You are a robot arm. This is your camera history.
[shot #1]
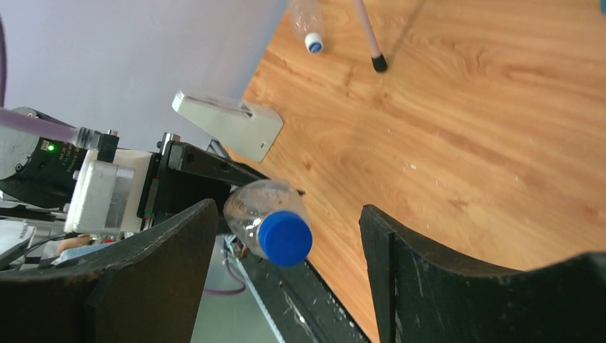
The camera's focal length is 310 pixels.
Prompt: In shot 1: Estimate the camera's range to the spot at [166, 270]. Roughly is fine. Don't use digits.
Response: Nine centimetres

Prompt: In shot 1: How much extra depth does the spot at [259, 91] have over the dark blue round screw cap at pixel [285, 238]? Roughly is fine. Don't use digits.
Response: Fifty-six centimetres

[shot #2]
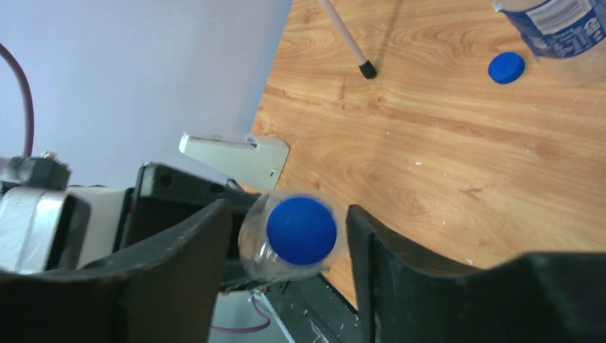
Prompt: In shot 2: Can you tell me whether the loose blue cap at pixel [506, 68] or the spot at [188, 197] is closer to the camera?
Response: The spot at [188, 197]

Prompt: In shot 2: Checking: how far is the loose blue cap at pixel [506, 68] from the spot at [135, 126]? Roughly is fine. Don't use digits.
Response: Seventy-one centimetres

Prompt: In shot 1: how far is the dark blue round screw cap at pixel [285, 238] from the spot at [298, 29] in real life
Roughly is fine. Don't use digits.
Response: Fifty-two centimetres

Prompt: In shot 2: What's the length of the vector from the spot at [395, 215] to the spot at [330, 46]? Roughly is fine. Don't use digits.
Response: Thirty-six centimetres

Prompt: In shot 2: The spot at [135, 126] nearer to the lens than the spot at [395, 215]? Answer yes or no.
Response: No

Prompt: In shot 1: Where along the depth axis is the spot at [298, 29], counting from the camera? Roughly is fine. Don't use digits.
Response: Fifty-nine centimetres

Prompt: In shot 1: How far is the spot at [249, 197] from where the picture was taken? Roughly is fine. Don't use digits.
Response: Twenty-three centimetres

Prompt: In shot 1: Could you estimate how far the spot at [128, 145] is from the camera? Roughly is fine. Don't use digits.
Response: Seventy-three centimetres

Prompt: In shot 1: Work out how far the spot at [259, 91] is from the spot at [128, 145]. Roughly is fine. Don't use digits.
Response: Thirty-four centimetres

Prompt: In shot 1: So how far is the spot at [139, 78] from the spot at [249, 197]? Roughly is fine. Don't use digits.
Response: Sixty centimetres

